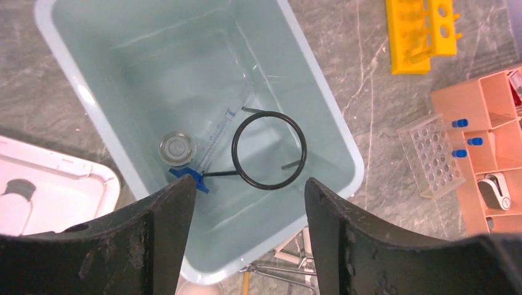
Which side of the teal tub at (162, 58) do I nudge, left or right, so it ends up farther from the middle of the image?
Right.
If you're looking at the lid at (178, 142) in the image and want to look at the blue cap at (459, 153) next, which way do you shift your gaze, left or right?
Right.
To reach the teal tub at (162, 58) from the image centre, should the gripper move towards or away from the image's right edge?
Away from.
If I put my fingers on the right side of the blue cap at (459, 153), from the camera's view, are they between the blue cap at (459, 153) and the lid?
No.
